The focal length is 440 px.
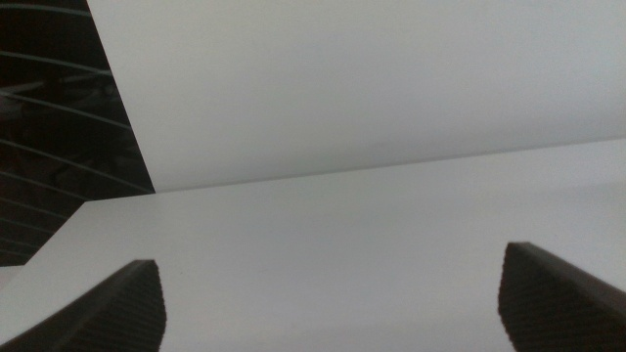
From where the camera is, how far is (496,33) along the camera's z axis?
546 millimetres

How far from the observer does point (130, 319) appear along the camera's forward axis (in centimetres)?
10.0

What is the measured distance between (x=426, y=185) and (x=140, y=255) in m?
0.333

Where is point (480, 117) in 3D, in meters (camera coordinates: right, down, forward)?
(0.218, -0.081, 0.593)

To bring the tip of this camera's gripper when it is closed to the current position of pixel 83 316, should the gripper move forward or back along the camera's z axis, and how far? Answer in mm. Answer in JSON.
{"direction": "back", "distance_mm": 32}

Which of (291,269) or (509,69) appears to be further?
(509,69)

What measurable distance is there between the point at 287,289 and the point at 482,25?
0.393m

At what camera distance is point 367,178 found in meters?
0.563

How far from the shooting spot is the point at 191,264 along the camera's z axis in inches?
17.80

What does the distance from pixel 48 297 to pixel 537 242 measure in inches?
18.49

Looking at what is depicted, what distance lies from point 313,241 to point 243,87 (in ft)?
0.771

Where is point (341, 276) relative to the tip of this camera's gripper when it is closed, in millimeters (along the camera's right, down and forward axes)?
(18, 61, 287)

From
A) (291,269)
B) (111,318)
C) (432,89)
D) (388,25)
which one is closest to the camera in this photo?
(111,318)

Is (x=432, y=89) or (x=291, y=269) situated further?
(x=432, y=89)

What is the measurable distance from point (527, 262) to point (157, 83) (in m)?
0.550

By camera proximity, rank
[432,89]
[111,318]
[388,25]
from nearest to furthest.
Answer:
[111,318], [388,25], [432,89]

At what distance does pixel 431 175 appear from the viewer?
54.9 cm

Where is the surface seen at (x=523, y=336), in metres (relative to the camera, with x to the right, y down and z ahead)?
(0.050, 0.039, 0.108)

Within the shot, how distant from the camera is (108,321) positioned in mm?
91

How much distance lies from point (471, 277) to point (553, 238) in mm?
97

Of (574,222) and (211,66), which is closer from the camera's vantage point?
(574,222)

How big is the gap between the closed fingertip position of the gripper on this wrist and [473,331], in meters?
0.260

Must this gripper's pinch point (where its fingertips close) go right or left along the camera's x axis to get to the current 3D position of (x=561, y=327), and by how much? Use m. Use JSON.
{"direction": "right", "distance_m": 0.047}

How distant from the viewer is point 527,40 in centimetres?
55.0

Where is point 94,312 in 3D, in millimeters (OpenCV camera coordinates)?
(-44, 26, 88)

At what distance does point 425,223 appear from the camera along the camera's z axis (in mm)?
460

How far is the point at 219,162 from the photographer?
24.42 inches
